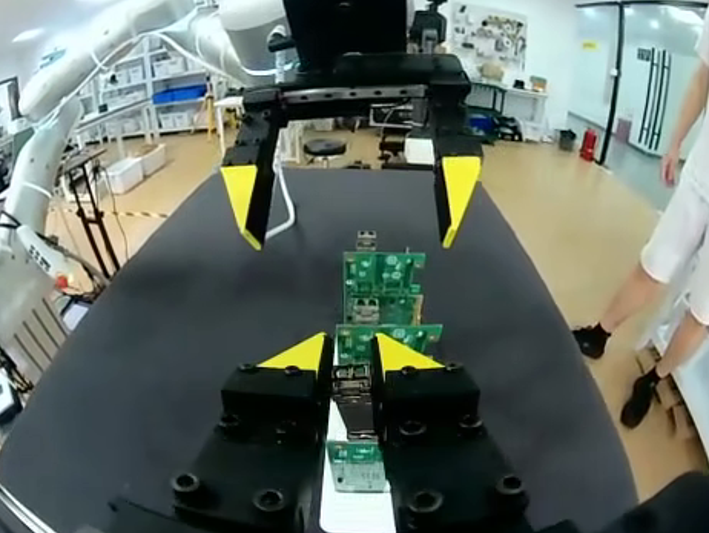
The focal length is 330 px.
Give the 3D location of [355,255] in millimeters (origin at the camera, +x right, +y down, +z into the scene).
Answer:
(1, -8, 257)

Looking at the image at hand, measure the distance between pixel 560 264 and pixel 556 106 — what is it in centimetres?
365.2

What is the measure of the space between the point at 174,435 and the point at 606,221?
2.895 meters

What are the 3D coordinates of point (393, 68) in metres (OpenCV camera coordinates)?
(0.022, -0.111, 0.157)

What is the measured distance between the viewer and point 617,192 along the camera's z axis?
2506 mm

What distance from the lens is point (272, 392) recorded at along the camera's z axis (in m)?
0.077

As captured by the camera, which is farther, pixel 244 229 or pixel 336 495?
pixel 336 495

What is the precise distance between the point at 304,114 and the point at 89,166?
1754 millimetres

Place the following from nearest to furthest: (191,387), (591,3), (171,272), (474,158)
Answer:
1. (474,158)
2. (191,387)
3. (171,272)
4. (591,3)

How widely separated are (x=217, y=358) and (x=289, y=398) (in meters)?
0.302

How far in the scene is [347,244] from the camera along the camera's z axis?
1.705 ft

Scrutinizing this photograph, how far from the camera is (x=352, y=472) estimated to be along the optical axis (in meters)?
0.167

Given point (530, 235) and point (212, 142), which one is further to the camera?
point (212, 142)

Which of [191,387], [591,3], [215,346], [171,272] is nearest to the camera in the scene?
[191,387]

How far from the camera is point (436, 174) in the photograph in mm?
145

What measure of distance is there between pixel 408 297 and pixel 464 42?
449.7 centimetres

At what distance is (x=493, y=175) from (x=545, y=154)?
4.458ft

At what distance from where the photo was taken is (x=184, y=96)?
3.671 m

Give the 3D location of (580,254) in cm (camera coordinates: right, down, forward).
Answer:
(145.2, -2.8, 172.8)

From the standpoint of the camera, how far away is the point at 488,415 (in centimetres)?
28.1

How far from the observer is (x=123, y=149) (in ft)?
9.752

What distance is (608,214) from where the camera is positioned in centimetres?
214.6
